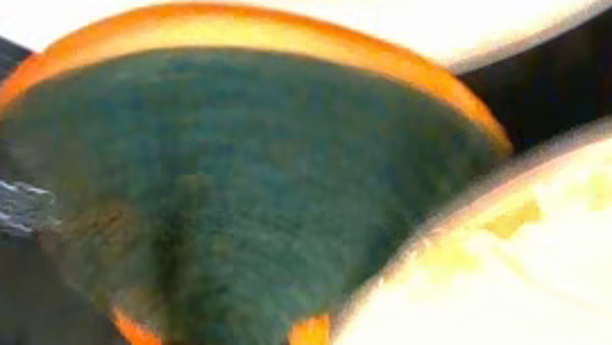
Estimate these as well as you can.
Q: Which one is deeper in the image, the spot at (440,332) or the spot at (119,212)?
A: the spot at (440,332)
Q: Estimate the camera's range to the spot at (334,162).
A: approx. 75 millimetres
Q: Is the spot at (252,343) nearer to the camera than the spot at (1,303), or the other way round?
A: the spot at (252,343)
Q: Camera-wise, the spot at (200,287) or the spot at (459,316), which is closer?
A: the spot at (200,287)
Q: need distance the spot at (252,343) to the spot at (200,287)
A: approx. 10 millimetres
Q: Say how far the spot at (440,332) is from the spot at (1,303).
A: approx. 89 millimetres
